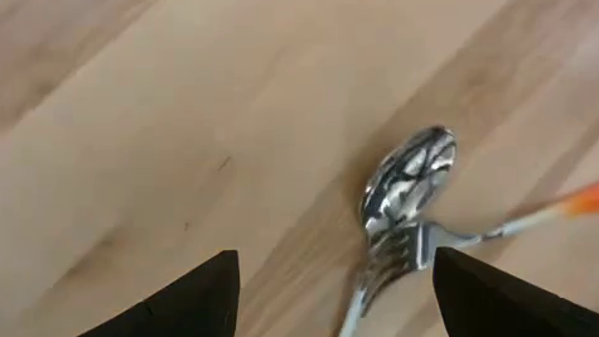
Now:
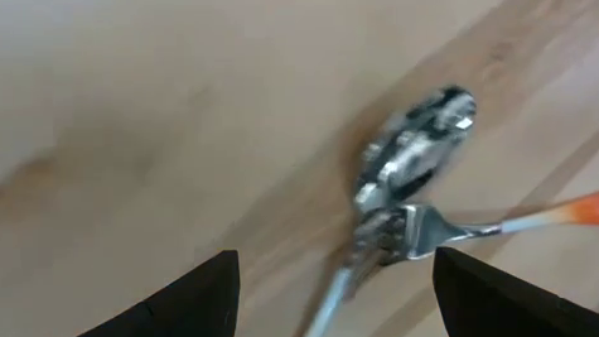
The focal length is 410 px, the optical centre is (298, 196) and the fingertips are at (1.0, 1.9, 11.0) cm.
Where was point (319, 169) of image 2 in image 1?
[328, 205]
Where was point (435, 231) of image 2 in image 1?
[439, 241]
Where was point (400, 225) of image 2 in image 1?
[406, 241]
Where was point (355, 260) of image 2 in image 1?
[370, 276]
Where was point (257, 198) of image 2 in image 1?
[281, 237]
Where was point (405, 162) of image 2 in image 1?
[399, 192]
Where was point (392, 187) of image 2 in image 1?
[391, 216]
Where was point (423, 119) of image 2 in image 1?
[399, 164]
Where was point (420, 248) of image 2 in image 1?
[425, 257]
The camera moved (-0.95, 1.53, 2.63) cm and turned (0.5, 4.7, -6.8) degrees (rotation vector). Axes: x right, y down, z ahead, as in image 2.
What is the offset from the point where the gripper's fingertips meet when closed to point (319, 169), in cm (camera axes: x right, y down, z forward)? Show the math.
Same point in image 1: (328, 205)
Lens distortion: small
With the camera's turn undone = (328, 205) rotated by (-0.5, -4.7, 6.8) degrees = (293, 210)
Parallax in y = 210 − 169 = 41 px
Pixels from centre = 210 − 196 = 14 px
Depth = (focal length × move down − pixels from centre × move ahead) / parallax = (410 × 1.53 − 14 × 2.63) / 41 = (627.3 − 36.82) / 41 = 590.48 / 41 = 14.4 cm
Right of the camera = (x − centre x) × depth / focal length = (319 − 298) × 14.4 / 410 = 0.7 cm
Down from the camera = (y − centre y) × depth / focal length = (169 − 196) × 14.4 / 410 = -0.9 cm
Offset = (right, down, depth) − fingertips = (0.7, -0.9, 14.4) − (1.0, 1.9, 11.0) = (-0.3, -2.8, 3.4) cm
Between the fingers? no
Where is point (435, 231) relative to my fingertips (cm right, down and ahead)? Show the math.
Same point in image 1: (439, 241)
Lens distortion: small
With the camera's turn undone = (439, 241) rotated by (-0.5, -4.7, 6.8) degrees = (396, 258)
Parallax in x = 396 − 435 = -39 px
Pixels from centre = 396 − 298 = 98 px
Depth = (focal length × move right − pixels from centre × move ahead) / parallax = (410 × (-0.95) − 98 × 2.63) / (-39) = (-389.5 − 257.74) / (-39) = -647.24 / (-39) = 16.6 cm
Right of the camera = (x − centre x) × depth / focal length = (435 − 298) × 16.6 / 410 = 5.5 cm
Down from the camera = (y − centre y) × depth / focal length = (231 − 196) × 16.6 / 410 = 1.4 cm
Offset = (right, down, depth) − fingertips = (5.5, 1.4, 16.6) − (1.0, 1.9, 11.0) = (4.5, -0.5, 5.6) cm
Between the fingers? no
